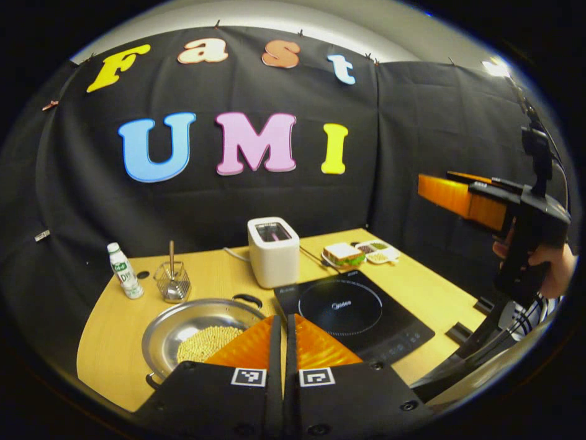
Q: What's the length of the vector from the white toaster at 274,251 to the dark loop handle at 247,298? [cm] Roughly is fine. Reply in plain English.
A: The straight-line distance between the white toaster at 274,251 and the dark loop handle at 247,298 is 16 centimetres.
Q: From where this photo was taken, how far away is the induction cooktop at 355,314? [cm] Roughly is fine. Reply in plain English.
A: Looking through the camera, the induction cooktop at 355,314 is about 37 centimetres away.
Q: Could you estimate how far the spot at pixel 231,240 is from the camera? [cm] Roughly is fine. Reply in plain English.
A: The distance between the camera and the spot at pixel 231,240 comes out to 87 centimetres.
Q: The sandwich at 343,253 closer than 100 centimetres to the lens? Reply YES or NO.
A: YES
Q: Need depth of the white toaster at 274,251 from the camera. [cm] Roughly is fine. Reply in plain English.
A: From where the picture was taken, the white toaster at 274,251 is about 50 centimetres away.
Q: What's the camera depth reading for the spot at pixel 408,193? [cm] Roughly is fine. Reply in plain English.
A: The spot at pixel 408,193 lies at roughly 92 centimetres from the camera.
